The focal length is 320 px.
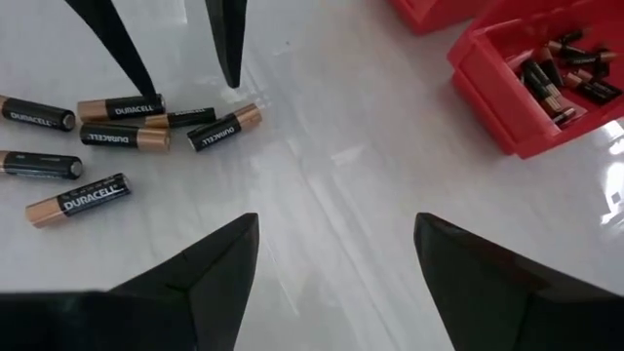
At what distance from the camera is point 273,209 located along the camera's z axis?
20.1 cm

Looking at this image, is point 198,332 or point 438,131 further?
point 438,131

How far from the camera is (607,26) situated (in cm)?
32.3

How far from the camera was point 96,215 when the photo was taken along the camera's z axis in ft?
0.598

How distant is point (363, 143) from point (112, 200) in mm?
166

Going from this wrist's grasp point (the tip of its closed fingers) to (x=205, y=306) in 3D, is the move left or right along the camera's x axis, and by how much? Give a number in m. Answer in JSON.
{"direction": "left", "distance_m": 0.031}

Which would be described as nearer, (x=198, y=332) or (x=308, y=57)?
(x=198, y=332)

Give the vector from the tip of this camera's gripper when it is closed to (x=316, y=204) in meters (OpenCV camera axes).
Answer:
(-0.007, 0.001, 0.098)

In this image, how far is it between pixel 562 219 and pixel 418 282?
0.425 feet

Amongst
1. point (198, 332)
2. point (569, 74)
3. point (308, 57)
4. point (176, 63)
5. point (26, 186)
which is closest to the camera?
point (198, 332)

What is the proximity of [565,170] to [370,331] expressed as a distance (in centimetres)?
20.8

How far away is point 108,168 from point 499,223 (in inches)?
10.40

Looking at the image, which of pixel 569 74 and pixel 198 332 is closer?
pixel 198 332

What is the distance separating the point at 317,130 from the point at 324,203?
55mm

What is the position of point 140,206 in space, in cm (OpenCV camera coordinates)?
(-10.2, 1.9, 18.9)

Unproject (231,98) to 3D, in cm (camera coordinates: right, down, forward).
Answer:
(-5.7, -5.3, 22.6)

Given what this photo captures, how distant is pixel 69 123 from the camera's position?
0.193 metres

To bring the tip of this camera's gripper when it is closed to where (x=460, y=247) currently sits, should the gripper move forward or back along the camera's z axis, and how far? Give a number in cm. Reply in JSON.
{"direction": "back", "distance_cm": 2.8}

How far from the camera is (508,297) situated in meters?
0.065

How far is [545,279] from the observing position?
6.2cm

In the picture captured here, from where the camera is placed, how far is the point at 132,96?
8.43 inches

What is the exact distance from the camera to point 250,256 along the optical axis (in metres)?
0.091

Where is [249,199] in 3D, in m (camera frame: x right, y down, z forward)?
(-0.039, 0.016, 0.201)

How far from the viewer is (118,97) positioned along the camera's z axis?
21.2 centimetres

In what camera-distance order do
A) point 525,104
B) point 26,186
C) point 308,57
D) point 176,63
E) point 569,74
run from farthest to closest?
point 569,74 → point 308,57 → point 176,63 → point 525,104 → point 26,186

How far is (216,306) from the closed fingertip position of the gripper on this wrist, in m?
0.052

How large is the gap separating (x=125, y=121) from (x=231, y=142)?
69 millimetres
